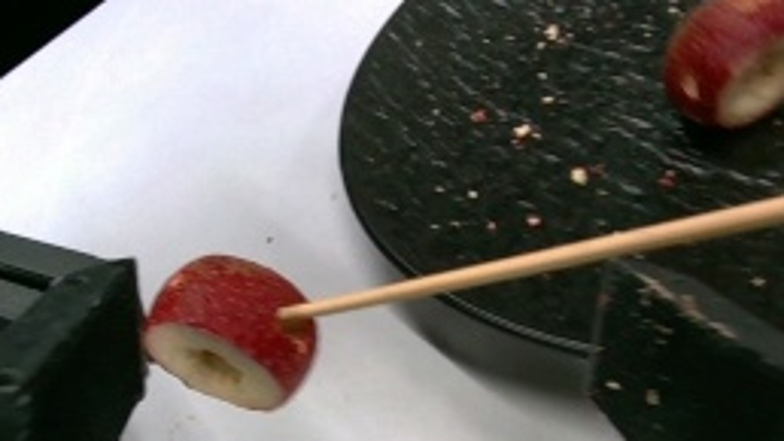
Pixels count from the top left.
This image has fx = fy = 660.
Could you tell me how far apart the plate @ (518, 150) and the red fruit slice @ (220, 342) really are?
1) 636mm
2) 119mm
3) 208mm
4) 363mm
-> 2
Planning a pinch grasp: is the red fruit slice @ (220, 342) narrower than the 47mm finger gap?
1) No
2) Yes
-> 2
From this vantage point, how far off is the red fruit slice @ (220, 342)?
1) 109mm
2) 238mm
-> 1
